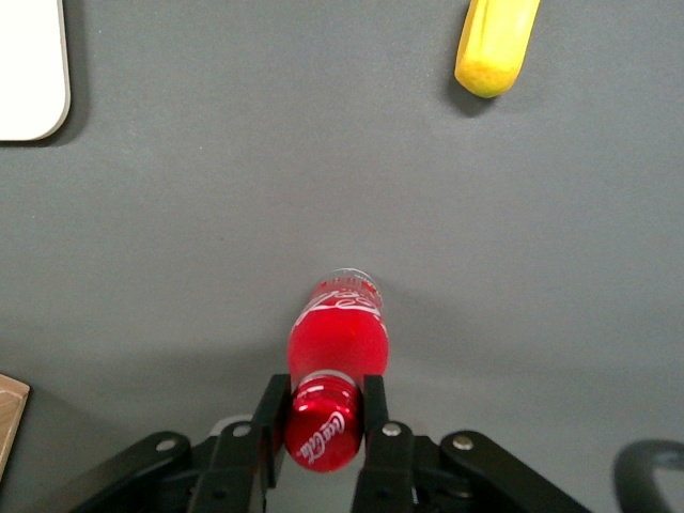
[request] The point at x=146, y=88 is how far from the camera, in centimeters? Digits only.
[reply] 29.9
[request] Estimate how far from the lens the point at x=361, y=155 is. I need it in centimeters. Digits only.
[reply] 30.0
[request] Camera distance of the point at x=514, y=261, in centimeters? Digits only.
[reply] 30.7
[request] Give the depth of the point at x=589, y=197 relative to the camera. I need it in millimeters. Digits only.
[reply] 300
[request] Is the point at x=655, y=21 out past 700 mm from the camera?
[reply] no
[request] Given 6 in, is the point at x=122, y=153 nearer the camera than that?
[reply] no
